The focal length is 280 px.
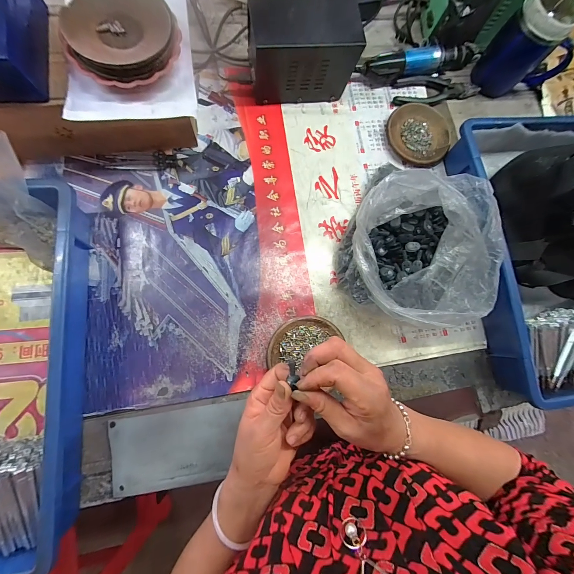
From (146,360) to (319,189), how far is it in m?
0.37

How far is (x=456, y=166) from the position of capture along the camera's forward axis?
1.497ft

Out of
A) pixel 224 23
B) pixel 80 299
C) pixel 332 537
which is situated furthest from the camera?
pixel 224 23

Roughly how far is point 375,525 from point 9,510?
363 mm

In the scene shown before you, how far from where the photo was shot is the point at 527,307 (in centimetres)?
46.7

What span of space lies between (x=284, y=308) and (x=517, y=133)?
462 mm

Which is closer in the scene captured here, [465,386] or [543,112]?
[465,386]

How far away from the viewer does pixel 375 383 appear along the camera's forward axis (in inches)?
9.67

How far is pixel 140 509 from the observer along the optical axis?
29.25 inches

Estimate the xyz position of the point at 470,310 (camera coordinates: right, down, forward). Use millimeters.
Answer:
(249, 32, 379)

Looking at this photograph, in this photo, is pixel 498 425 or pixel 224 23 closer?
pixel 224 23

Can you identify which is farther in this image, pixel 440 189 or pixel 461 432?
pixel 440 189

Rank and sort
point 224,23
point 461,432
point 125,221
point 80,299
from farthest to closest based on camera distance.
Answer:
1. point 224,23
2. point 125,221
3. point 80,299
4. point 461,432

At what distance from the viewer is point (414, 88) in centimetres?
51.1

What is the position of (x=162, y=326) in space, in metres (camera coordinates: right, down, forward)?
(-0.180, 0.058, 0.402)

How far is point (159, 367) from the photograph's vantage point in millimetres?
391

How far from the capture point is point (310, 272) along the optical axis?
440mm

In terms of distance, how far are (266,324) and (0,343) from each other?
1.160 feet

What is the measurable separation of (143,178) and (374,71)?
0.43 meters

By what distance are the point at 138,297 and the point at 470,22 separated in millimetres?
701

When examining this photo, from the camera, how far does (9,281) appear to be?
38.2cm

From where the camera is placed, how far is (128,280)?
40.9cm

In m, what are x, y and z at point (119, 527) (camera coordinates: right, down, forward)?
(-0.538, 0.776, 0.899)
